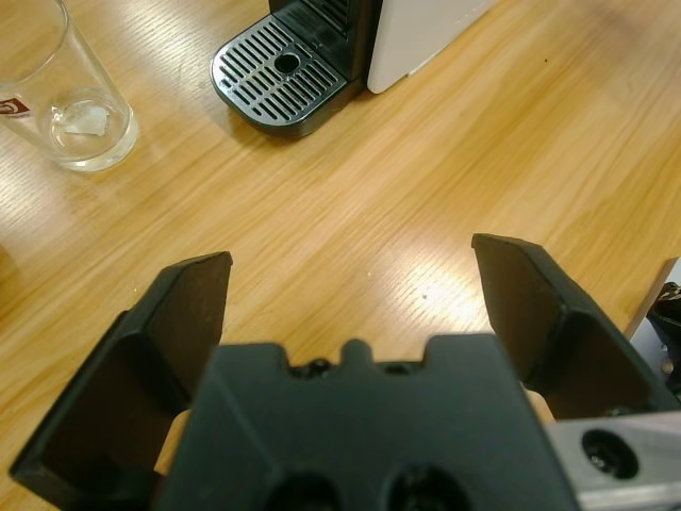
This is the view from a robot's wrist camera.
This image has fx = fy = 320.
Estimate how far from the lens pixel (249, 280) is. 218 mm
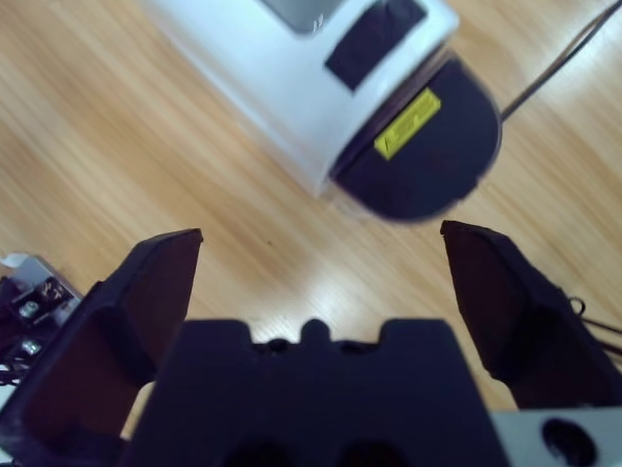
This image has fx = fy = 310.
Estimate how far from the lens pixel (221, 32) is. 160 mm
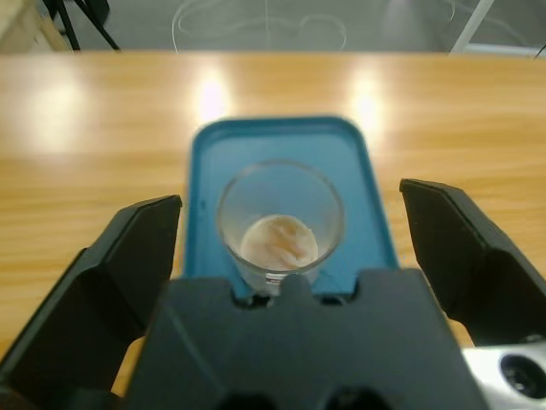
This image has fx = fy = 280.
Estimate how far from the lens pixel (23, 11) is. 648 mm
